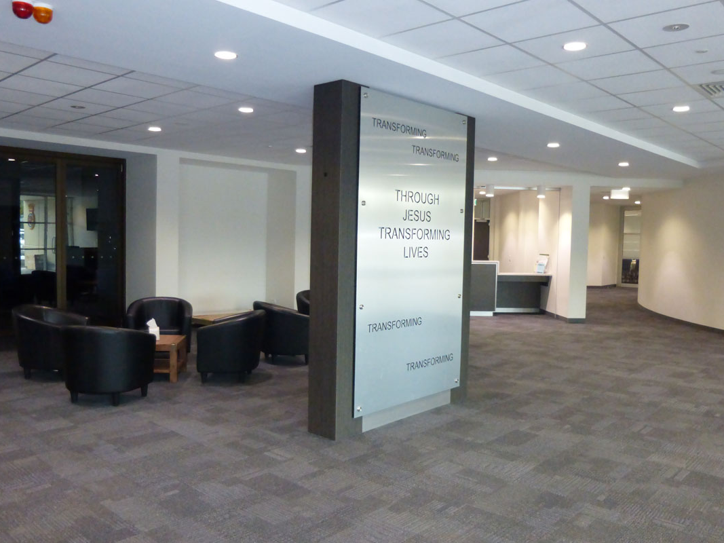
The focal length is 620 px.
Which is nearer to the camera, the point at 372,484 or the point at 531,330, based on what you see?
the point at 372,484

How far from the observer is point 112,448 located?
4.82 meters

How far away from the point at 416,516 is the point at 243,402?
9.35 feet

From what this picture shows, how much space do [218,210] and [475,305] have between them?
5.86m

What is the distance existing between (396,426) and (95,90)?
428 cm

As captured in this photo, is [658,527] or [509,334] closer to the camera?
[658,527]

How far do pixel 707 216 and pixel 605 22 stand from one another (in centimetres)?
982

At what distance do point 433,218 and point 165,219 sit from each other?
5.63 meters

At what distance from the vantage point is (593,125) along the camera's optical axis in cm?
724

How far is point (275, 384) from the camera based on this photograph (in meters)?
6.98

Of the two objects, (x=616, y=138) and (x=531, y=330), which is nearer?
(x=616, y=138)

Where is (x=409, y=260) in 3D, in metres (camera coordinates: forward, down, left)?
(5.62, -0.10, -0.43)

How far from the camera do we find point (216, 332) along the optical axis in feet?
22.2

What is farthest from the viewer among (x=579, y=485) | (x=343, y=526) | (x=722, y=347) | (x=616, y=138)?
(x=722, y=347)

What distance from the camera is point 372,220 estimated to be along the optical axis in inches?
205

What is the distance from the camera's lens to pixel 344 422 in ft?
17.0

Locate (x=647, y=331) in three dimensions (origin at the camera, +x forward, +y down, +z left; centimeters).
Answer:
(1186, 114, -543)

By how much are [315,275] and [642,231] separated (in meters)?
12.5

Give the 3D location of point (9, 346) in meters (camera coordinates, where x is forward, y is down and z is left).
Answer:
(8.71, 1.08, 5.07)

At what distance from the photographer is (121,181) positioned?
1051 cm

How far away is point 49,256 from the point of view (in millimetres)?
9899

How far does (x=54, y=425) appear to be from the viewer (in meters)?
5.31

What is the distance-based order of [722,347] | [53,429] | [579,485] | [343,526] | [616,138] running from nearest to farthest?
[343,526] → [579,485] → [53,429] → [616,138] → [722,347]
